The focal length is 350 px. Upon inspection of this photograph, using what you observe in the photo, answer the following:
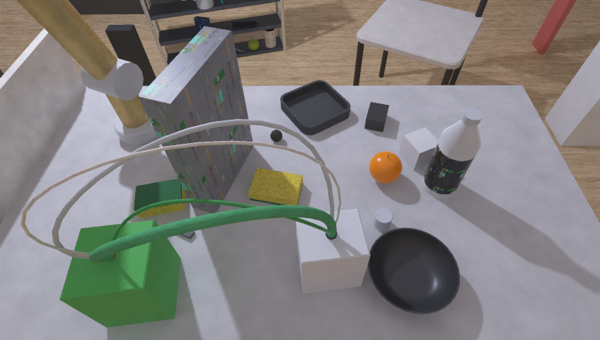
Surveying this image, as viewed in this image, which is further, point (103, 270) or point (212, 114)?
point (212, 114)

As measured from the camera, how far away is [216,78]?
590mm

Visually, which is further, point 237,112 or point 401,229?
point 237,112

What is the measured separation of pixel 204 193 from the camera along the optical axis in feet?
2.18

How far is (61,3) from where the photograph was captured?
0.58m

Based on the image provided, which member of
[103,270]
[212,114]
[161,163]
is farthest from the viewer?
[161,163]

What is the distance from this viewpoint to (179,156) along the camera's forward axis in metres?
0.59

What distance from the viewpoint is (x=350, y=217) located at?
1.830ft

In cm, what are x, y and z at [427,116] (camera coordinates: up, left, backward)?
(13.2, -31.4, -87.8)

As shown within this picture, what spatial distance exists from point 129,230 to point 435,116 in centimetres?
72.0

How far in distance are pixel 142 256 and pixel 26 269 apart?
0.32 metres

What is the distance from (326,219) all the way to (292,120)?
47.2 centimetres

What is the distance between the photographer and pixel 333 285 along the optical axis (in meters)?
0.60

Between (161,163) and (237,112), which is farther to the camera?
(161,163)

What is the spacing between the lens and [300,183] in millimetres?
726

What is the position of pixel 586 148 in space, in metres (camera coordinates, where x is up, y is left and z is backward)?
(0.102, -1.348, -1.670)

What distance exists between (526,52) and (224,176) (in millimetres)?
2220

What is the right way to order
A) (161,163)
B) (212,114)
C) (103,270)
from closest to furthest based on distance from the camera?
(103,270)
(212,114)
(161,163)

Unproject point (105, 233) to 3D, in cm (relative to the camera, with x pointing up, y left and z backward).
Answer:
(-9.6, 29.3, -53.6)

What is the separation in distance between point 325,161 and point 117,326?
1.642 ft

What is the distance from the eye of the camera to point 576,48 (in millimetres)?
2161

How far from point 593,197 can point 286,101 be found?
143.2cm

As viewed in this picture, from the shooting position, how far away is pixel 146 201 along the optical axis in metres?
0.70
